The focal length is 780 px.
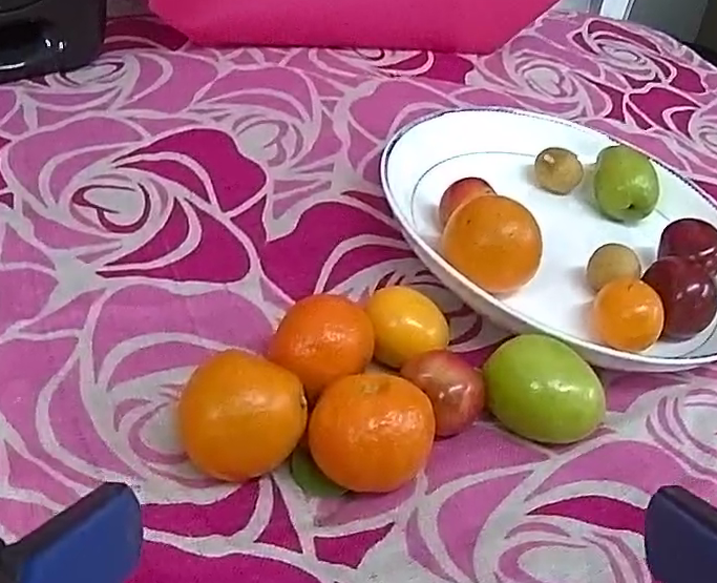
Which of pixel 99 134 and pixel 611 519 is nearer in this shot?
pixel 611 519

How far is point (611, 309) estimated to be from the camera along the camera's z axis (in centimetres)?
32.1

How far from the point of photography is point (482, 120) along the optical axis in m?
0.43

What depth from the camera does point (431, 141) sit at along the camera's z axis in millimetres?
406

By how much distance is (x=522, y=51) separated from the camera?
1.805ft

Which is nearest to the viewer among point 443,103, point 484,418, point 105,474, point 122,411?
point 105,474

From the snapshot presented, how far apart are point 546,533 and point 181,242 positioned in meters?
0.20

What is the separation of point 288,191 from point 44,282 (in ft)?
0.42

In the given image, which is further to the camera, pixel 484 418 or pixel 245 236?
pixel 245 236

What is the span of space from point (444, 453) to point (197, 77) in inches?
11.17

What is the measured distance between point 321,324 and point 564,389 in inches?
3.50

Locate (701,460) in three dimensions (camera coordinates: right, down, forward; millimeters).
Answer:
(133, 66, 279)

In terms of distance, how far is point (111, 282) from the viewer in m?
0.31

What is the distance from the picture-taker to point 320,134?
41.9 centimetres

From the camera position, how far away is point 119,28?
1.607 ft

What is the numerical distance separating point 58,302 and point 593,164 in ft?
0.99

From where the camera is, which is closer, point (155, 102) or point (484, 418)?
point (484, 418)

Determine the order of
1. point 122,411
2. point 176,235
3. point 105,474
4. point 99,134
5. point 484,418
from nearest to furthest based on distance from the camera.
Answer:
point 105,474 → point 122,411 → point 484,418 → point 176,235 → point 99,134

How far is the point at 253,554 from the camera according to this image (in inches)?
9.03

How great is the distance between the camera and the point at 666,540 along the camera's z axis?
123mm

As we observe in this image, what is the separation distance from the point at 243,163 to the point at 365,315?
0.14 m

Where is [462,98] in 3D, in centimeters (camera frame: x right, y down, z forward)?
(6.5, -12.2, 47.9)

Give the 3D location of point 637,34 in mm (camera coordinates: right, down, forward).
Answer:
(257, -241, 668)
